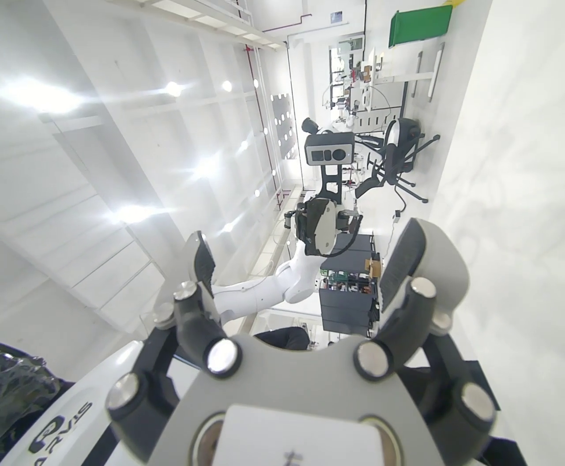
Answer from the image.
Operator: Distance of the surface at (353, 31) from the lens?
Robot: 4.87 metres
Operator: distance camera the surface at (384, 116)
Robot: 3.07 metres
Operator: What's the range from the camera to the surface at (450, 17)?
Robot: 1.72 metres
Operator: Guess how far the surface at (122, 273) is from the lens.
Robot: 3.21 metres
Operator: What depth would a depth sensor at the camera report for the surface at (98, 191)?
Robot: 2.93 metres
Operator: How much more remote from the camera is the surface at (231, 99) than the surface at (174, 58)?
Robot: 1.09 metres
